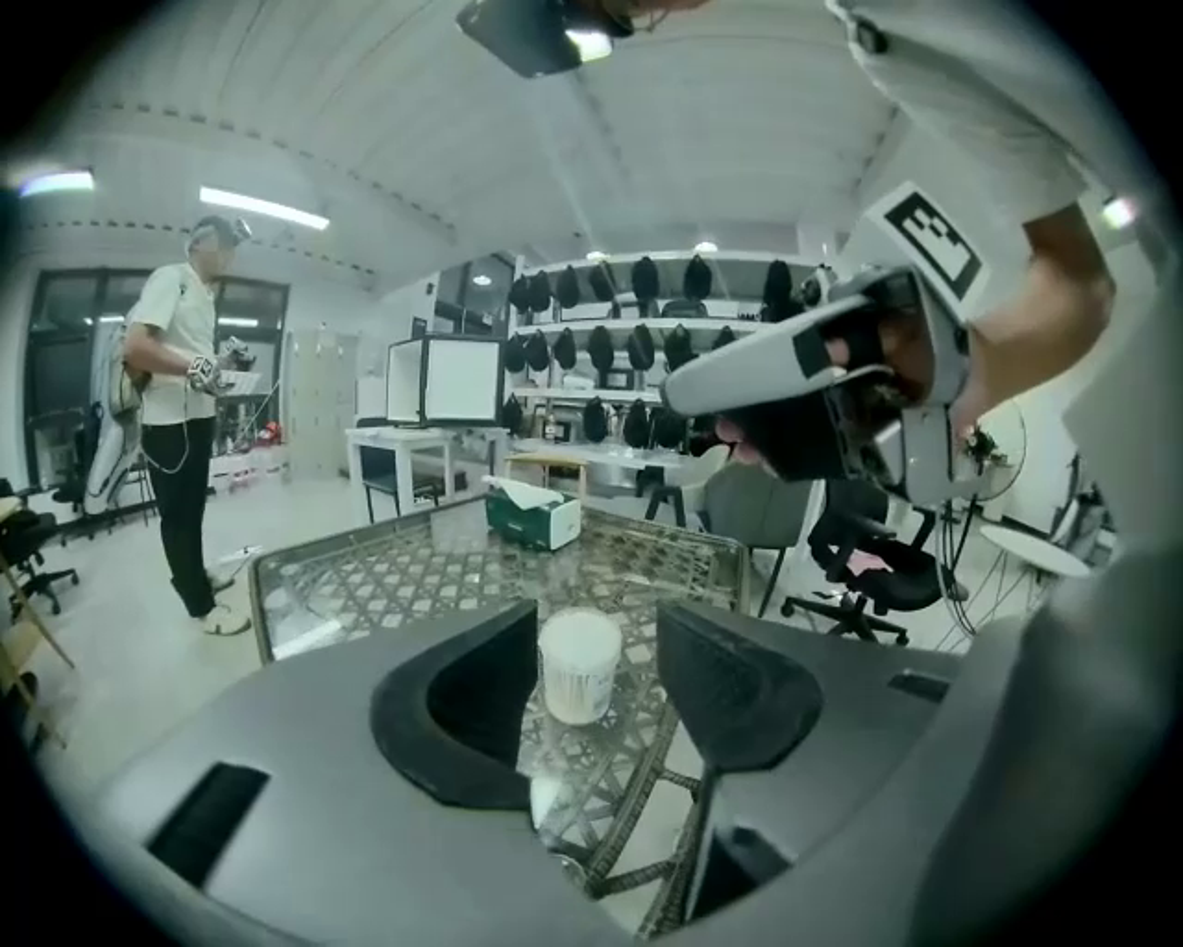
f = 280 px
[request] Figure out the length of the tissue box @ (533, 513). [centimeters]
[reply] Estimated 17.8 centimeters.
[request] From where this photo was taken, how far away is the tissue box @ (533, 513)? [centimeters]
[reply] It's roughly 44.6 centimeters from the lens.
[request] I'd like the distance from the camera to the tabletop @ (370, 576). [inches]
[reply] I'd say 12.7 inches.
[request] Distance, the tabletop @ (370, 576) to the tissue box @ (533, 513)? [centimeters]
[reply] Close to 26.7 centimeters.
